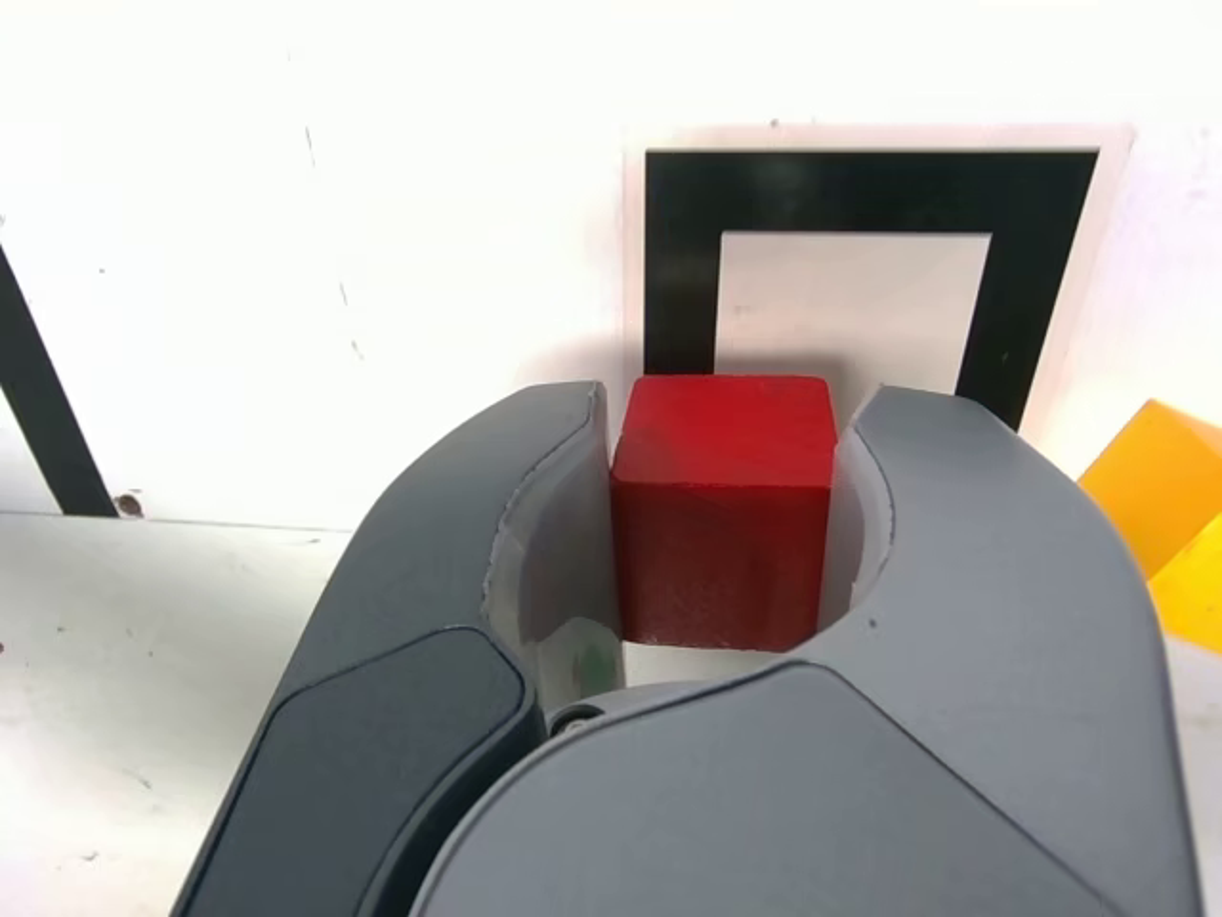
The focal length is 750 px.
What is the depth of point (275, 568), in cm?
24.4
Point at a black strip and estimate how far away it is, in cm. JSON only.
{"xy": [31, 386], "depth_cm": 21.7}
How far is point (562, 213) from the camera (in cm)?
17.7
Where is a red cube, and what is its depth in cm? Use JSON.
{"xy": [757, 558], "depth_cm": 12.7}
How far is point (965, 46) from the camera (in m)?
0.15
